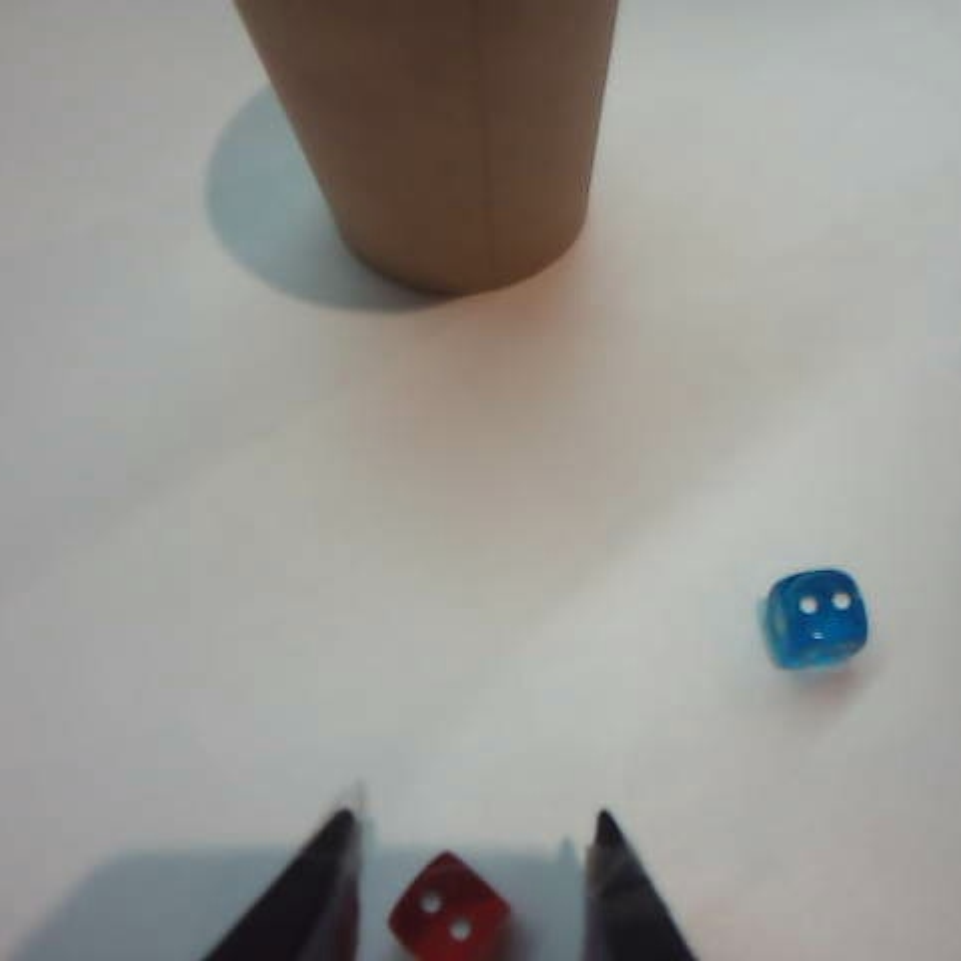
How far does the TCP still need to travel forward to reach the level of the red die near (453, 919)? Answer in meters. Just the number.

0.007

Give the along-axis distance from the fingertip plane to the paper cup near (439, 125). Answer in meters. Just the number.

0.078

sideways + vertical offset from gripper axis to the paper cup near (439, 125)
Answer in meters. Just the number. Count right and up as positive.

(-0.009, 0.060)

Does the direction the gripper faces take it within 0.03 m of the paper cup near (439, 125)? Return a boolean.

false

